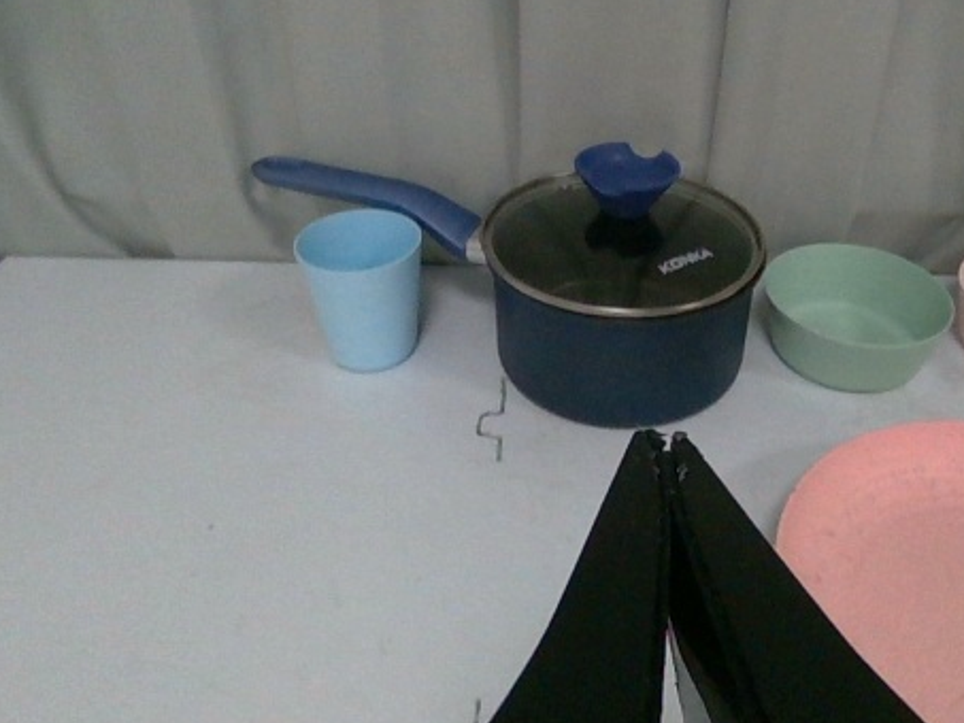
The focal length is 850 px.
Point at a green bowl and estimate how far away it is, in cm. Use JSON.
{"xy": [860, 315], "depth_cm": 59.1}
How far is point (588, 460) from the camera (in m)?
0.479
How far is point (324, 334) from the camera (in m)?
0.537
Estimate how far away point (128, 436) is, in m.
0.490
